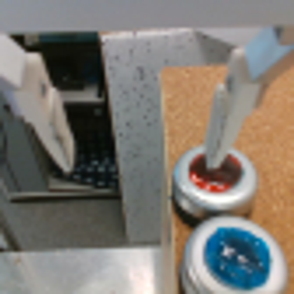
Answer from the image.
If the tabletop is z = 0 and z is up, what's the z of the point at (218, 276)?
~41 millimeters
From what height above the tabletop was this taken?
~261 millimeters
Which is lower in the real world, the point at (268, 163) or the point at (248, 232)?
The point at (268, 163)
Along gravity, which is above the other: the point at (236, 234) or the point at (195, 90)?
The point at (236, 234)
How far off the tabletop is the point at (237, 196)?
~36 millimeters
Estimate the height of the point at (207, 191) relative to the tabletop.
~38 millimeters
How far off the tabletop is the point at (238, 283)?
~42 millimeters
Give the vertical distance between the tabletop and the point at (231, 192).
~38 millimeters
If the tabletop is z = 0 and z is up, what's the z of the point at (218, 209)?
~32 millimeters
